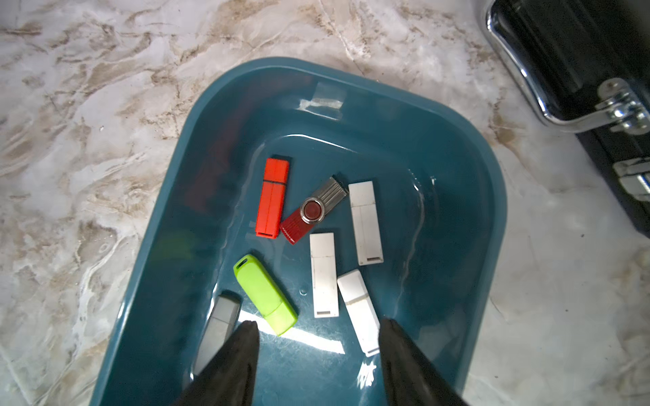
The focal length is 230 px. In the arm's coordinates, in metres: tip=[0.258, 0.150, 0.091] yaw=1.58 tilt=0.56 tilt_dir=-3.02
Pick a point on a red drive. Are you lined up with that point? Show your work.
Red drive: pixel (276, 171)
Going straight down, the gripper lands at: (328, 287)
Offset right in the picture ≈ -0.039 m
Offset up in the picture ≈ 0.078 m
Picture right, in the arm's axes = (cos(yaw), sin(yaw)) = (cos(1.58), sin(1.58)) = (-0.009, 1.000)
Picture up, in the arm's axes = (-sin(yaw), cos(yaw)) = (-1.000, -0.009)
Move = offset right × picture right + offset up × picture up = -0.039 × (-0.009, 1.000) + 0.078 × (-1.000, -0.009) = (-0.078, -0.040) m
Goal = tip + move = (0.258, 0.150) + (-0.078, -0.040) = (0.180, 0.110) m
Distance to move = √((-0.078)² + (-0.040)²) = 0.088 m
Lined up (within 0.02 m)? 0.088 ≥ 0.02, so no
